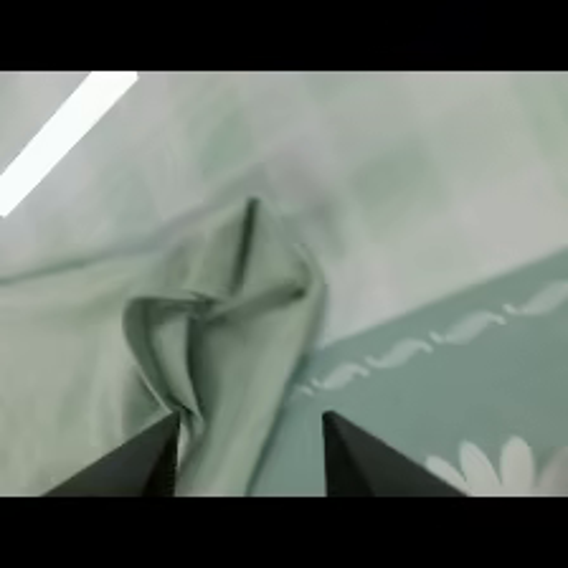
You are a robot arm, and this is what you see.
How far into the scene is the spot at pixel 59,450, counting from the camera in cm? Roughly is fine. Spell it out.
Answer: forty-six centimetres
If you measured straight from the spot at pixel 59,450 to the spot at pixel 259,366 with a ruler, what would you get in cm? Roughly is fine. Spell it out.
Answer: twenty-one centimetres
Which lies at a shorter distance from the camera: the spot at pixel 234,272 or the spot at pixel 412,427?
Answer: the spot at pixel 412,427
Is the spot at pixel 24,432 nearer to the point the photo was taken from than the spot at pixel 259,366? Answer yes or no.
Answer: no
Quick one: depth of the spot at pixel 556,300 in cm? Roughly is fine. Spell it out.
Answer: twenty-five centimetres
